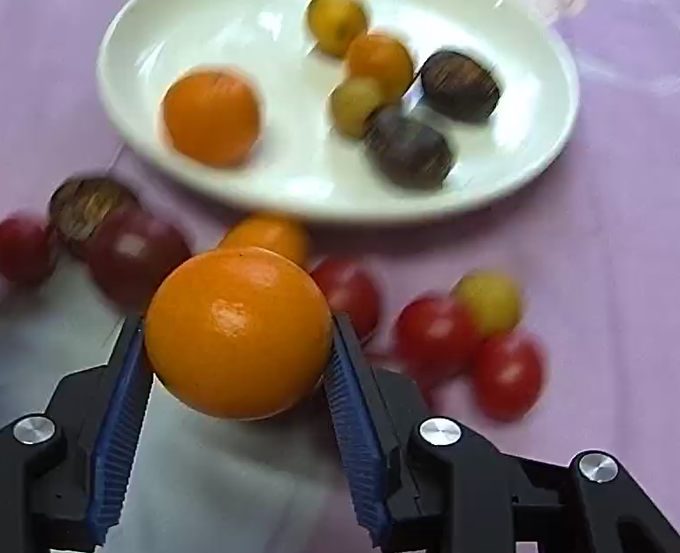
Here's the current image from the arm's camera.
The photo places the point at (117, 328) at a depth of 20.0 centimeters.
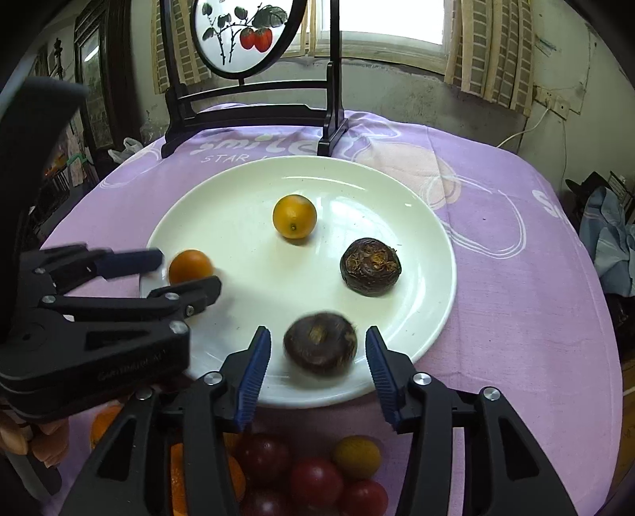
The photo places the point at (235, 332) at a depth of 15.9 centimeters.
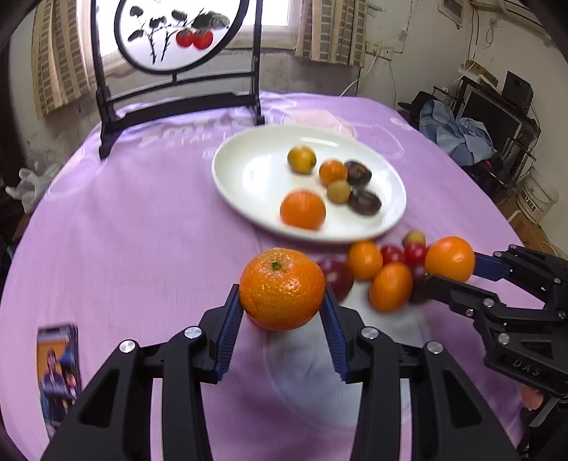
The photo places the point at (393, 218) at a depth of 22.7 centimeters.
